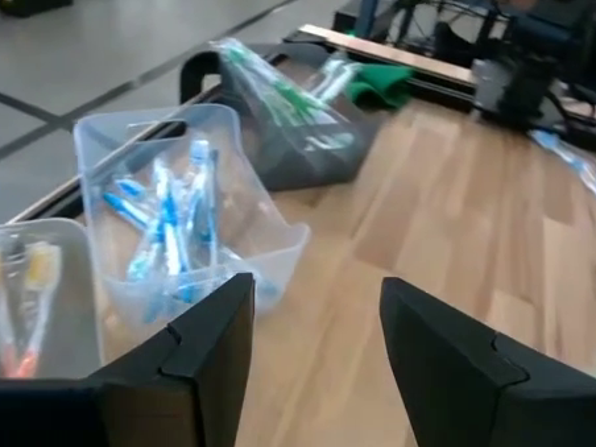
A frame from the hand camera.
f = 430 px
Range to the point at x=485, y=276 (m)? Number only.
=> 0.40
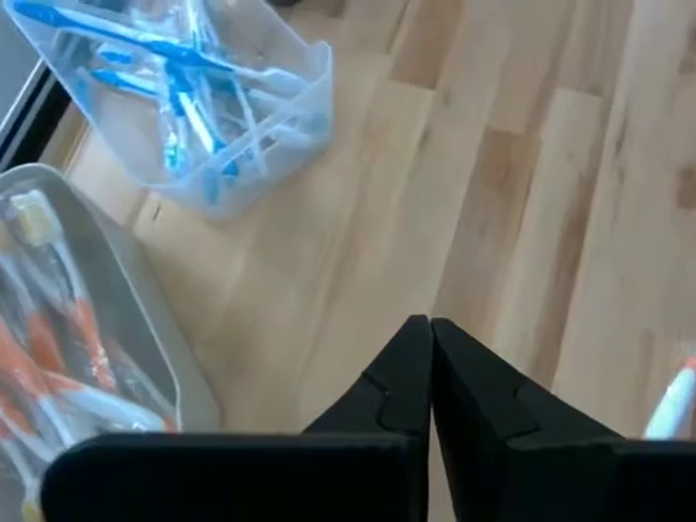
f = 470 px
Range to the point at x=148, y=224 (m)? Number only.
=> 0.35
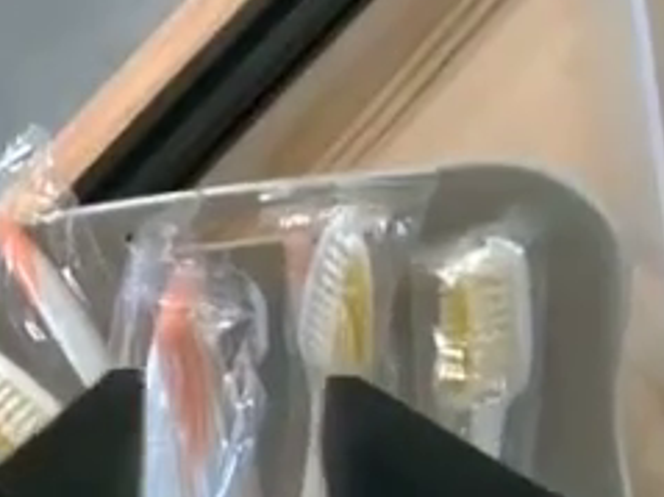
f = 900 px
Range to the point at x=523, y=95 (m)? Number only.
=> 0.25
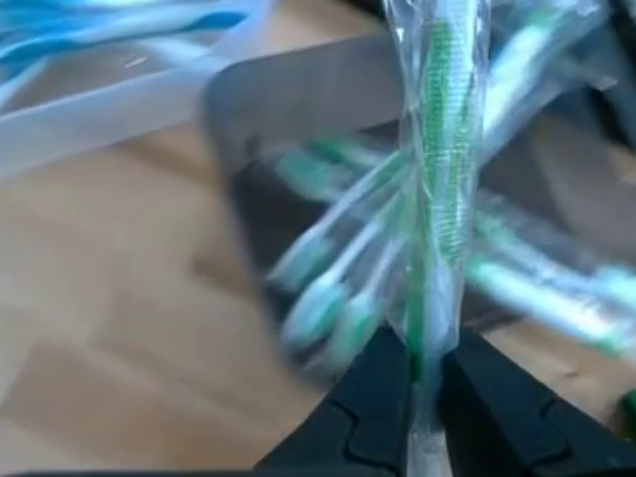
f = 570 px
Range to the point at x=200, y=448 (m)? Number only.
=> 0.27
